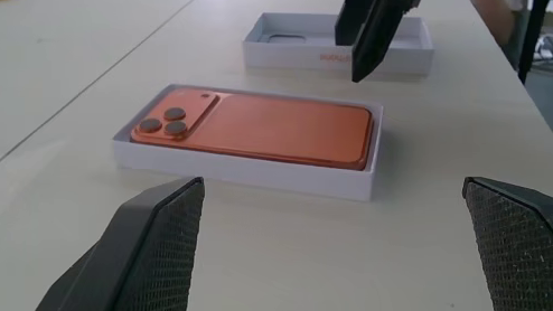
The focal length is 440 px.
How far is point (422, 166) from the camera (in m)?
0.30
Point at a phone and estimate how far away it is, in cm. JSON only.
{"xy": [299, 131], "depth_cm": 30.0}
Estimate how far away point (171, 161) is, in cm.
29.5
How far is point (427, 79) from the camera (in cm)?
40.7
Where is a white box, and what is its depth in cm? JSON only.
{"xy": [269, 173], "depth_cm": 28.0}
